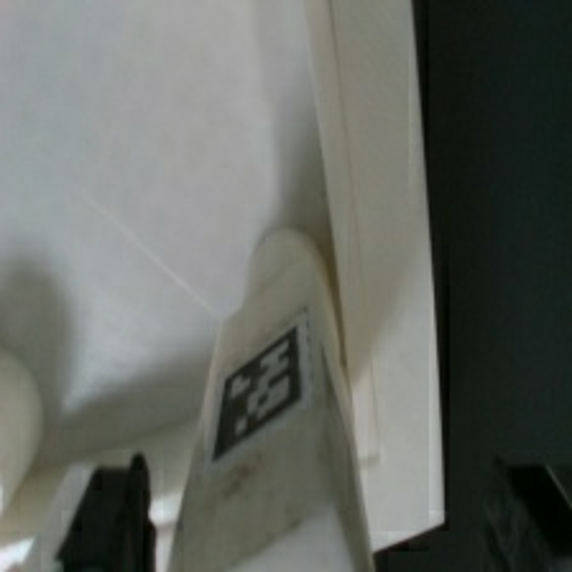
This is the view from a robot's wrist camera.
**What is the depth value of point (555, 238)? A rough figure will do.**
Approximately 15 cm.

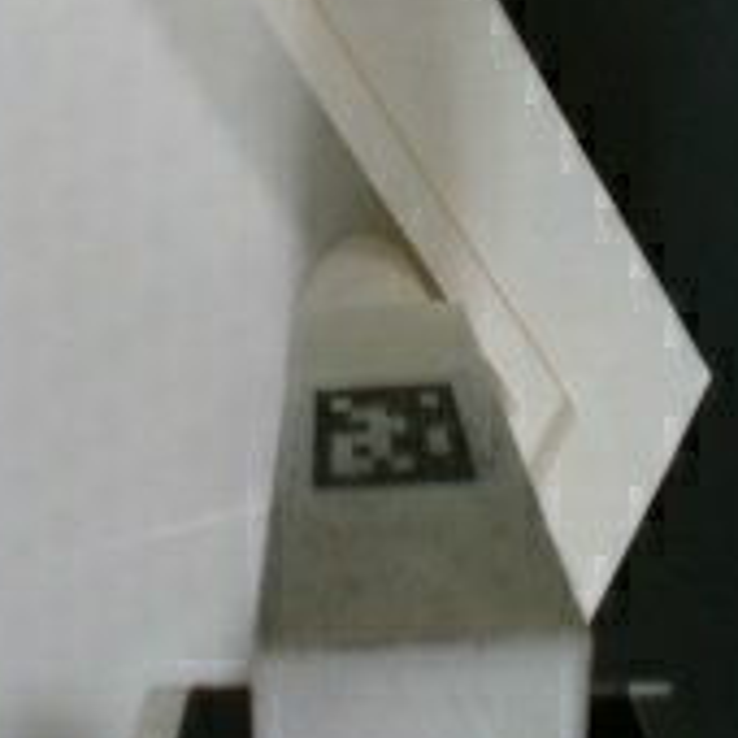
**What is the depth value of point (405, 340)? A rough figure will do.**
Approximately 10 cm.

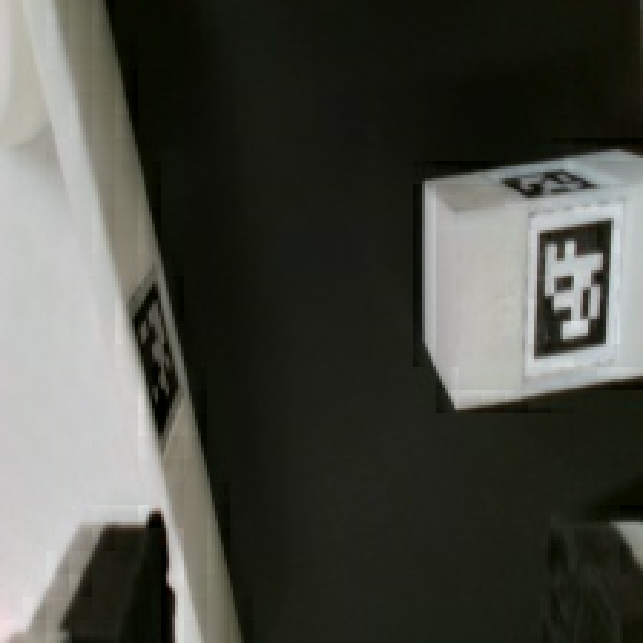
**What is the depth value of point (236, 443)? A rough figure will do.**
Approximately 15 cm.

